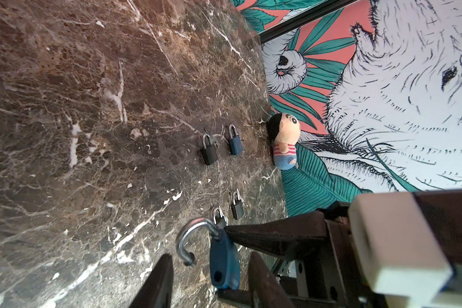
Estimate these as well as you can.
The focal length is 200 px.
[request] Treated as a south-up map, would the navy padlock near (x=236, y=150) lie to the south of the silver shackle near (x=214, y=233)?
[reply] yes
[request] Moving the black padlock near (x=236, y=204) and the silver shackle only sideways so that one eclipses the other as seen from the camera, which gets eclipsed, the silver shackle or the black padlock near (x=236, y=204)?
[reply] the black padlock
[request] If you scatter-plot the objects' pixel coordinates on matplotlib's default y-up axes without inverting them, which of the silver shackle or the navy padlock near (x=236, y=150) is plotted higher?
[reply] the silver shackle
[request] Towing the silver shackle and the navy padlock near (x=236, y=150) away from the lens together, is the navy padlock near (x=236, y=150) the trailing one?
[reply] no
